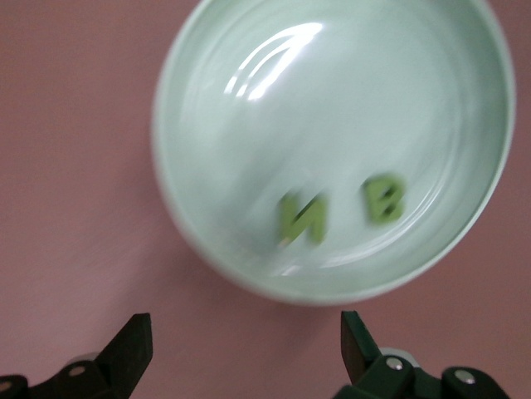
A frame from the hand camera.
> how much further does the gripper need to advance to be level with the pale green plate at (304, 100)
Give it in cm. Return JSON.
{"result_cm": 4.2}
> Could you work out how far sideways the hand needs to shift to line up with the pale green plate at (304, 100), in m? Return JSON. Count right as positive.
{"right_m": 0.034}
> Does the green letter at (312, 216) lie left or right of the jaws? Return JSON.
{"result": "right"}
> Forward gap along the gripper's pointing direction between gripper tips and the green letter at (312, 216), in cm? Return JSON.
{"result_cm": 5.0}
